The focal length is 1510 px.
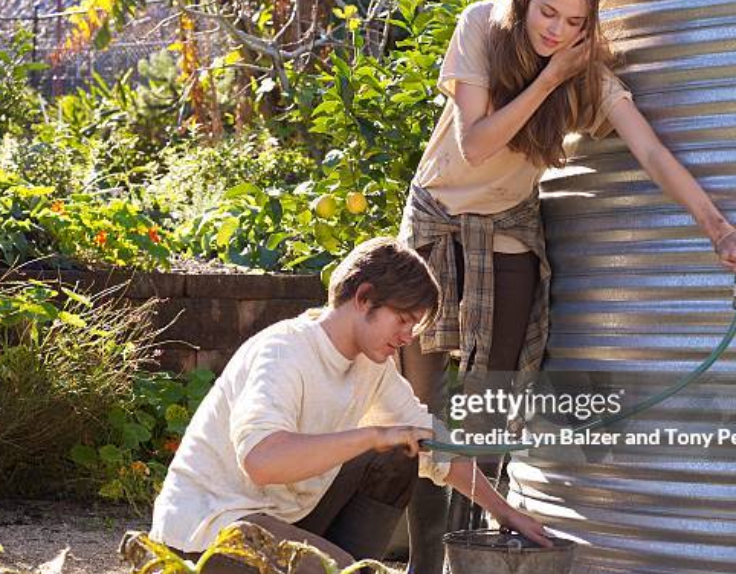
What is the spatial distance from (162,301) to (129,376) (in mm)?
661

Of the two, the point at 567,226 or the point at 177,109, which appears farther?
the point at 177,109

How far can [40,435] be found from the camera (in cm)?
549

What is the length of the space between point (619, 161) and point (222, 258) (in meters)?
3.74

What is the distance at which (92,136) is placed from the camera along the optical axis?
10.9m

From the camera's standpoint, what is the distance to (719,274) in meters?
3.36

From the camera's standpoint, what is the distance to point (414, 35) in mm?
5582

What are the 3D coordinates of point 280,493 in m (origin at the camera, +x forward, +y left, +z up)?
(3.37, 0.20, -0.46)

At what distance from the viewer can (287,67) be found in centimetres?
887

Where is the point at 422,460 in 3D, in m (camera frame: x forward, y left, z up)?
(3.44, -0.12, -0.39)

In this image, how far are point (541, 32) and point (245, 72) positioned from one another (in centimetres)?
812

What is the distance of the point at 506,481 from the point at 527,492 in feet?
1.61

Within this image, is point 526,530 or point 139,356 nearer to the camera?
point 526,530

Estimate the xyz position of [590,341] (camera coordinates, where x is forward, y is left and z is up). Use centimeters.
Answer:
(363, -53, -13)

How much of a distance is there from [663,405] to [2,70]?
8.53 meters

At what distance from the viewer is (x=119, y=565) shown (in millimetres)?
4619

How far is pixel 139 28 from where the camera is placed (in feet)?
58.6

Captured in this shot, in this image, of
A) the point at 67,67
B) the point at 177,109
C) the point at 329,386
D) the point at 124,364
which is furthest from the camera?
the point at 67,67

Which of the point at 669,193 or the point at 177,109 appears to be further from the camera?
the point at 177,109

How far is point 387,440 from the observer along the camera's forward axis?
2.99 meters

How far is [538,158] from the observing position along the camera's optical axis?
3.52 metres

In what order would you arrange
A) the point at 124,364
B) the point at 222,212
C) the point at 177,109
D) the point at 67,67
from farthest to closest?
the point at 67,67 > the point at 177,109 > the point at 222,212 > the point at 124,364

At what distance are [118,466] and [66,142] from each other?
382cm
